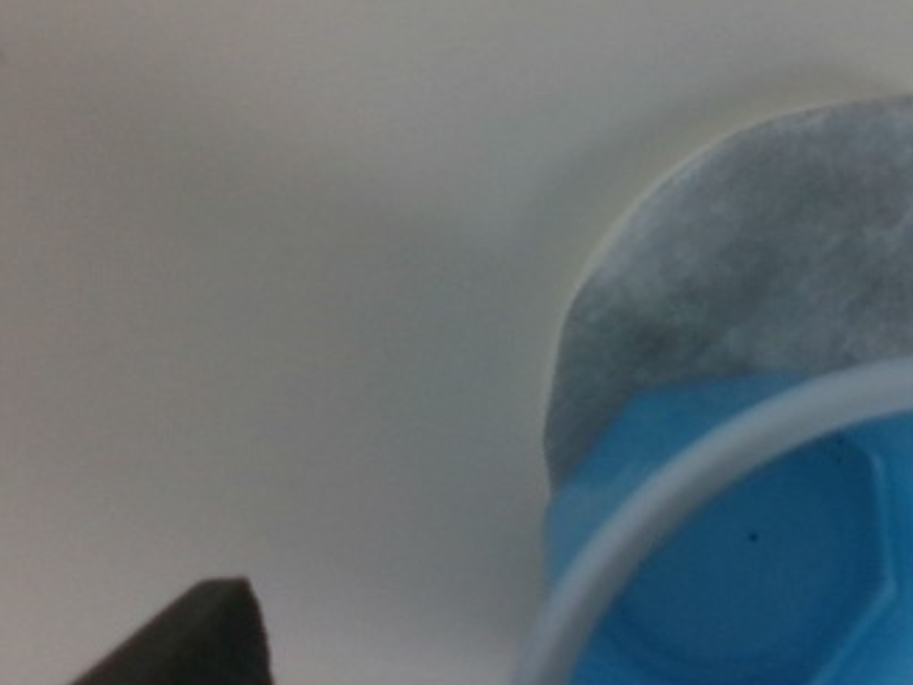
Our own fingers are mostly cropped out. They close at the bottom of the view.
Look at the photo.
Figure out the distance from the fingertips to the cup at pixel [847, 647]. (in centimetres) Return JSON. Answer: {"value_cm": 7.8}
